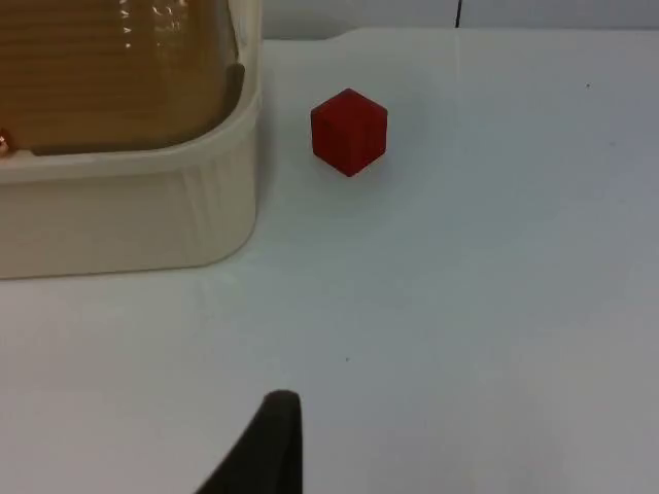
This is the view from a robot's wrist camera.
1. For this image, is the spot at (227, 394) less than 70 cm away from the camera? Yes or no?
yes
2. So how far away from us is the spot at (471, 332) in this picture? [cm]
45.1 cm
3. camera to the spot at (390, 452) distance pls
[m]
0.394 m
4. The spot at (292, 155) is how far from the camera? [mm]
587 mm
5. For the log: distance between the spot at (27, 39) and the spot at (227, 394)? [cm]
25.3 cm
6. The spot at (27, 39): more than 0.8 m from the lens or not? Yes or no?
no
